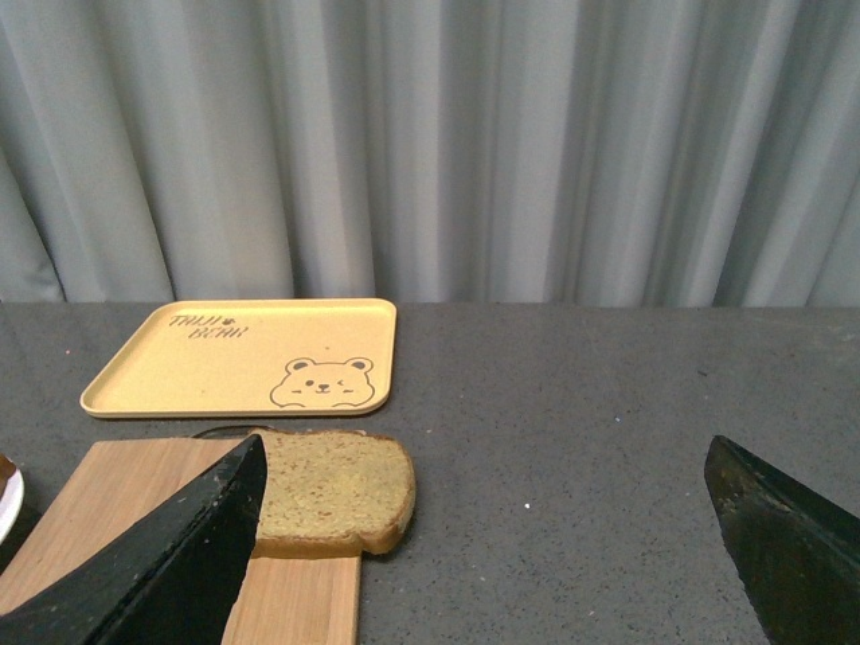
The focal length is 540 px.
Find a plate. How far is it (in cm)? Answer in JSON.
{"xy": [14, 496], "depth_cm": 41.0}
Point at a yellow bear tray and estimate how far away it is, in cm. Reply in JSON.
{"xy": [204, 356], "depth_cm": 62.3}
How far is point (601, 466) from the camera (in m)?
0.46
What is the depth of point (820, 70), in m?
0.59
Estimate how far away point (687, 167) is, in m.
0.66
